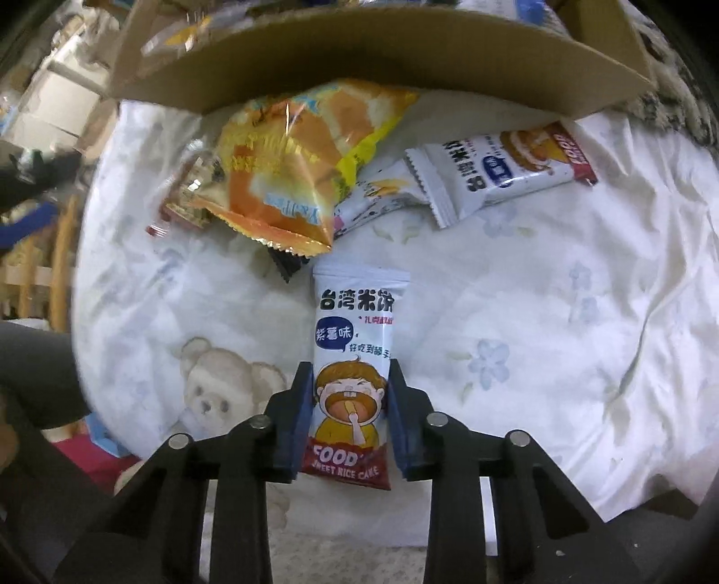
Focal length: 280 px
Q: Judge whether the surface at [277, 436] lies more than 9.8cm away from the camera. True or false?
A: false
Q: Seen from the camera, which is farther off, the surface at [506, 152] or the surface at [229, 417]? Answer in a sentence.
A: Between the surface at [506, 152] and the surface at [229, 417], the more distant from the lens is the surface at [229, 417].
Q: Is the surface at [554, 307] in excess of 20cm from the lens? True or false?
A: false
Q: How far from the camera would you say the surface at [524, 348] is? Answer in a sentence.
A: The z-distance from the camera to the surface at [524, 348] is 11.0cm.
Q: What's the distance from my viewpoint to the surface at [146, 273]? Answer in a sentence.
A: Seen from the camera, the surface at [146, 273] lies at a depth of 15.9cm.
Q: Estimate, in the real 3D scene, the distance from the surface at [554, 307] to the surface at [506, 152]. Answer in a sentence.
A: Measured point to point, the surface at [554, 307] and the surface at [506, 152] are 7.8cm apart.
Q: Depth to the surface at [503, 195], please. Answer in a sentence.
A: In this image, the depth of the surface at [503, 195] is roughly 10.8cm.
